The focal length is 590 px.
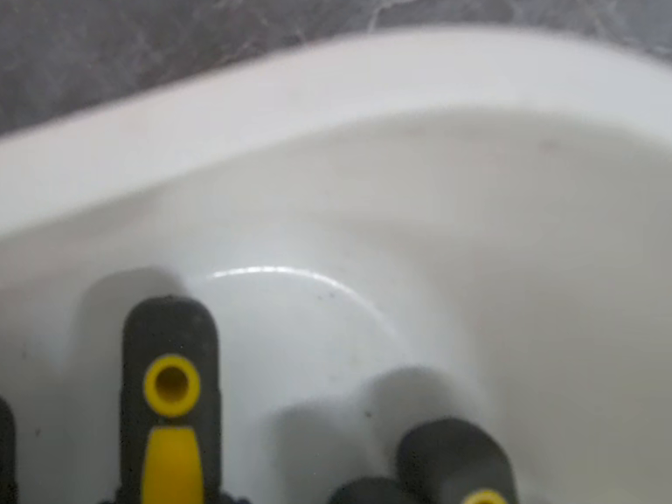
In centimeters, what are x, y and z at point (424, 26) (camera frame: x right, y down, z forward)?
(1.5, -4.0, 11.7)

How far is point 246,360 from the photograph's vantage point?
0.333ft

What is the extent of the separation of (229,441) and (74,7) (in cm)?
7.6

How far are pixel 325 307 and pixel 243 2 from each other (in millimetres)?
54

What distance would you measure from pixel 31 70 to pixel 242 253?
4.8cm

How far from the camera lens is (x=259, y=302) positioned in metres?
0.101

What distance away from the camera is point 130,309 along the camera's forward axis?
3.76 inches

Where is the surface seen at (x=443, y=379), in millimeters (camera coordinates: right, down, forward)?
(17, 20, 114)

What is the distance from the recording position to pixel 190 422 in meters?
0.086

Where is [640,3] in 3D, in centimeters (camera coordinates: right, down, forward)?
(5.7, -4.7, 13.4)

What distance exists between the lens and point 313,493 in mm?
108

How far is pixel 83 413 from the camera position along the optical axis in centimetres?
9.3

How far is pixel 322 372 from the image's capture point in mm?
107

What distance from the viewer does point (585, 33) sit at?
0.130 meters

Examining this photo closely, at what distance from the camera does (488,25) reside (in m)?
0.122

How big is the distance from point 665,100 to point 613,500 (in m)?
0.063
